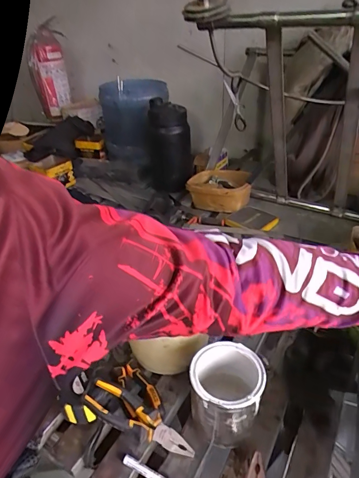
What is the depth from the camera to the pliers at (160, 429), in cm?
50.2
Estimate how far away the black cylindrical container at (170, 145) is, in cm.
113.8
